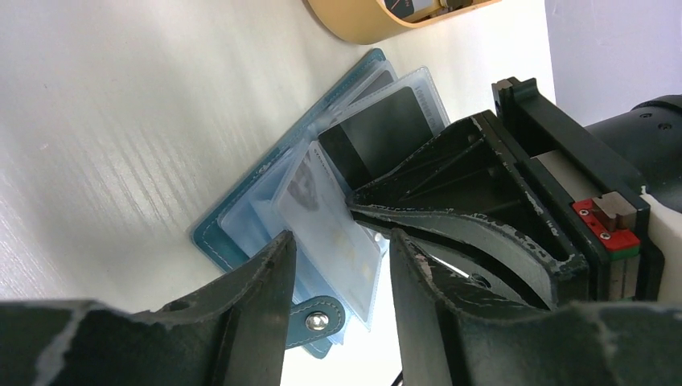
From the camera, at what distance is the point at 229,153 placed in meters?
0.15

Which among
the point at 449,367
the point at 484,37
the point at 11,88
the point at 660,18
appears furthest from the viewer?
the point at 660,18

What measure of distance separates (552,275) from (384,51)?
174 millimetres

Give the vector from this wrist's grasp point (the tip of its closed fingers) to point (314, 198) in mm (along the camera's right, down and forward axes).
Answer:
(-14, -17, 21)

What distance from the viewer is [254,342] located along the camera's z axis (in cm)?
8.0

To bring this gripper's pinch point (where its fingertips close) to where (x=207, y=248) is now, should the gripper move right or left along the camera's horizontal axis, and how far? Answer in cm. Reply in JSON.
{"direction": "left", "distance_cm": 5.6}

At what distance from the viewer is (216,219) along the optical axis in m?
0.15

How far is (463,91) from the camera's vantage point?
303 millimetres

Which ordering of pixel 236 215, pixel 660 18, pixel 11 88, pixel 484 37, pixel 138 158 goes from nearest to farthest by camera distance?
pixel 11 88, pixel 138 158, pixel 236 215, pixel 484 37, pixel 660 18

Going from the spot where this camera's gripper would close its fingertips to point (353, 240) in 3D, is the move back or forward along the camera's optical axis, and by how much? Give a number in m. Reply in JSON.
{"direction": "forward", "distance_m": 0.043}

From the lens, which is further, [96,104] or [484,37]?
[484,37]

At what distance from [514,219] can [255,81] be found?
4.89 inches

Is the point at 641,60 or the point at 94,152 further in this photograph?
the point at 641,60

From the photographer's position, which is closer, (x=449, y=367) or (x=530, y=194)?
(x=449, y=367)

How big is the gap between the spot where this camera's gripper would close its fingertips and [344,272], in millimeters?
38

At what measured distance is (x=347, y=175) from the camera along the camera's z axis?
0.624 ft

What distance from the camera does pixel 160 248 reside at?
0.13 m

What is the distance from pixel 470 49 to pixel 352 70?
163 millimetres

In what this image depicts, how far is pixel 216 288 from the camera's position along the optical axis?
0.284 ft

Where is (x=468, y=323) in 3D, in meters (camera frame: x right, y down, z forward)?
(0.019, 0.020, 0.054)

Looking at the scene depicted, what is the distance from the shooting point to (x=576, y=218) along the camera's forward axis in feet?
0.33

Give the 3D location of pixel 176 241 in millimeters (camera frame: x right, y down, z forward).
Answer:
(-68, 19, 137)

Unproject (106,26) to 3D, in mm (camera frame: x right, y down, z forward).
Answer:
(-83, -58, 119)

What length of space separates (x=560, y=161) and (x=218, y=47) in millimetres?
142

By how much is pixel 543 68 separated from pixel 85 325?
0.54 m

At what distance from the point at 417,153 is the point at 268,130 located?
7.5cm

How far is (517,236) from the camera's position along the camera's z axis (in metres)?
0.11
